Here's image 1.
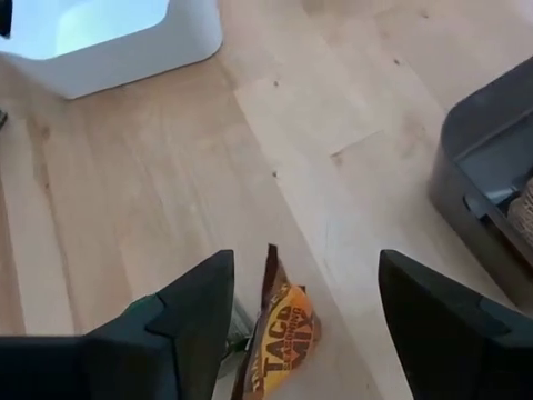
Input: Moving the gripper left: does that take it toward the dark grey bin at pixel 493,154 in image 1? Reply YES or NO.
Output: NO
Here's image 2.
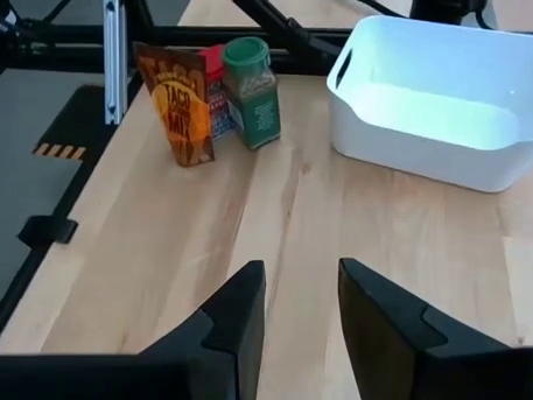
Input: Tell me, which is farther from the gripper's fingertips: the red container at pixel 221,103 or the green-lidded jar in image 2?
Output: the red container
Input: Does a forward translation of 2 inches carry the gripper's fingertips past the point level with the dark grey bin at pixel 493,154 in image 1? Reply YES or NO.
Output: NO
